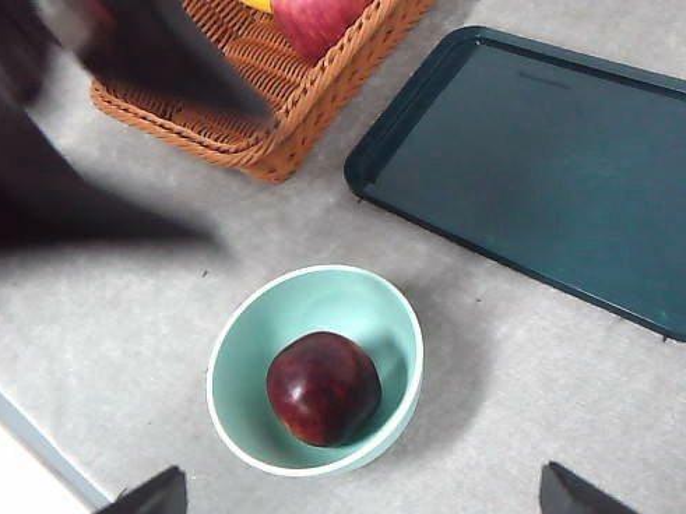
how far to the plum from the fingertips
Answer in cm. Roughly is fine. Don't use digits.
Twenty centimetres

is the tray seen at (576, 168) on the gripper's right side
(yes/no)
Yes

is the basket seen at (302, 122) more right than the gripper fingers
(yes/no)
No

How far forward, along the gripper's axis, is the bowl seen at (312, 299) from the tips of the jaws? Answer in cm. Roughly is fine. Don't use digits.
Twenty-six centimetres

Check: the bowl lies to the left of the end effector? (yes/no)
Yes

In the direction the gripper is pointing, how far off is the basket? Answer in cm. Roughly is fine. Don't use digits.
Thirty-five centimetres

